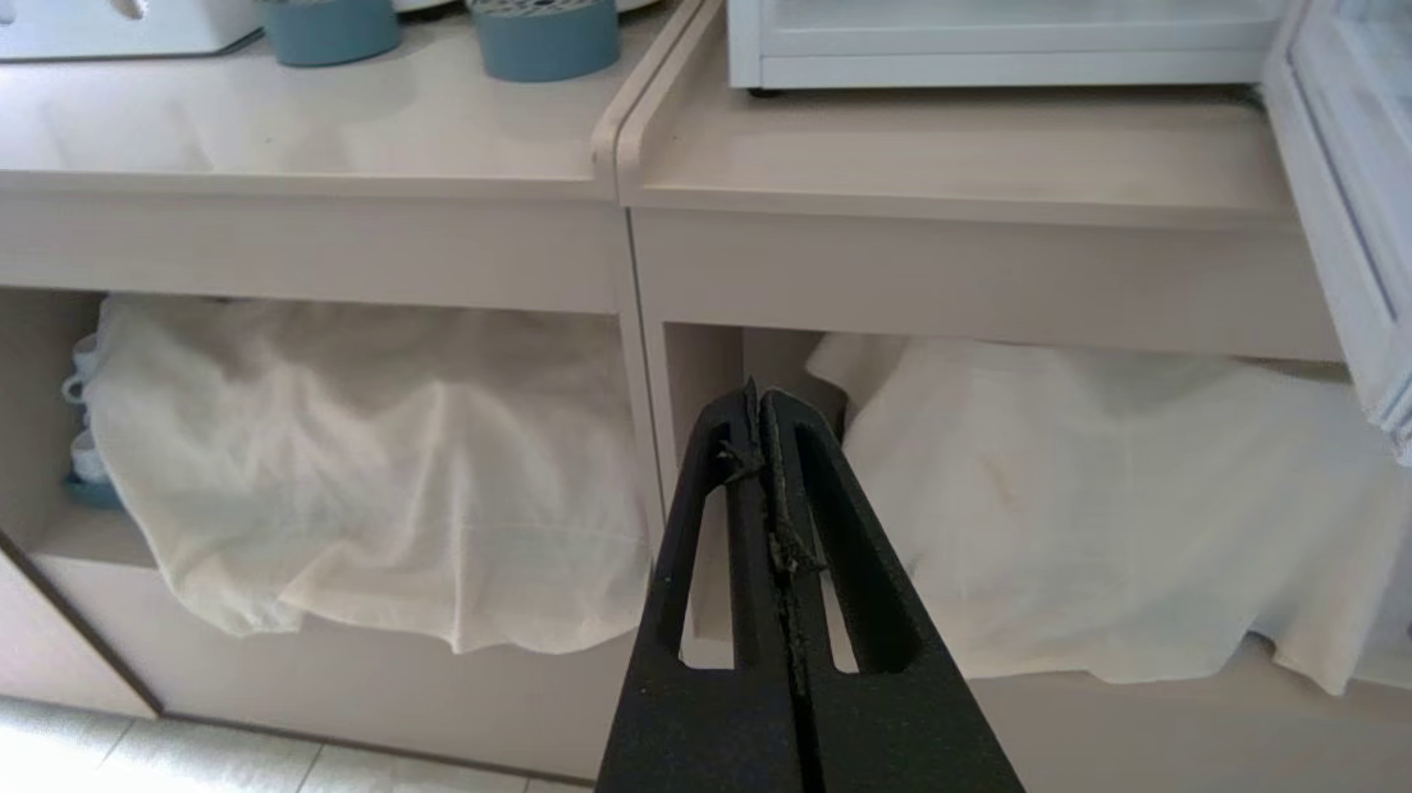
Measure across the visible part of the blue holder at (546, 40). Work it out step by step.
Actual size ≈ 11.3 cm
Opposite edges: (479, 40), (620, 40)
Size in the image = 620 − 479 = 141 px
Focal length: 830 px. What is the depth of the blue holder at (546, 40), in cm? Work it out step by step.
Depth = focal length × actual size ÷ size in the image = 830 × 11.3 ÷ 141 = 66.5 cm
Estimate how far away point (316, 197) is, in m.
0.572
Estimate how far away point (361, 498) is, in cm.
91.1
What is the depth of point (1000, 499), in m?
0.749
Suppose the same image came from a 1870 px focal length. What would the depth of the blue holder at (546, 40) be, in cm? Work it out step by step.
Depth = focal length × actual size ÷ size in the image = 1870 × 11.3 ÷ 141 = 149.9 cm
